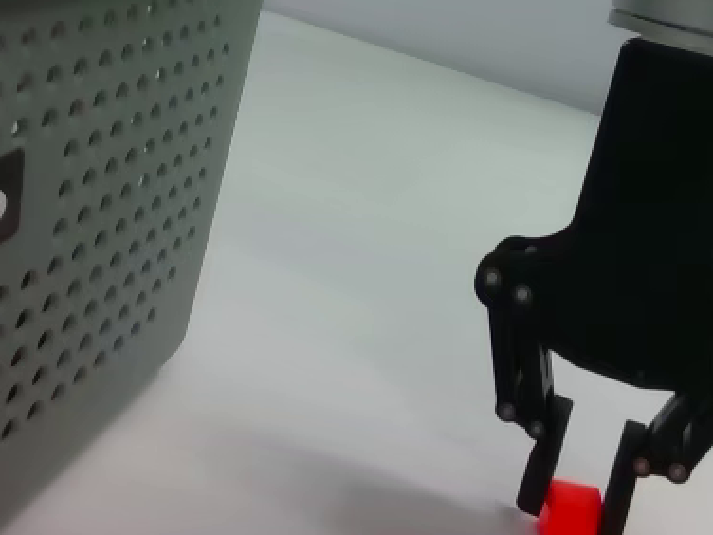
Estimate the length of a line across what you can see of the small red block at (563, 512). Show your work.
Physical size ≈ 1.7 cm
Endpoints: (542, 509), (599, 519)
Size in the image = √((599 − 542)² + (519 − 509)²) = 58 px
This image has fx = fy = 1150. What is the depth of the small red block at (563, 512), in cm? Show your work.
Depth = focal length × physical size ÷ size in the image = 1150 × 1.7 ÷ 58 = 33.7 cm
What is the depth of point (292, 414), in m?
0.385
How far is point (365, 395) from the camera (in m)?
0.406
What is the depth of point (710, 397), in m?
0.311
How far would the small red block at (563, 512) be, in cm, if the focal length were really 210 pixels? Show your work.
Depth = focal length × physical size ÷ size in the image = 210 × 1.7 ÷ 58 = 6.2 cm
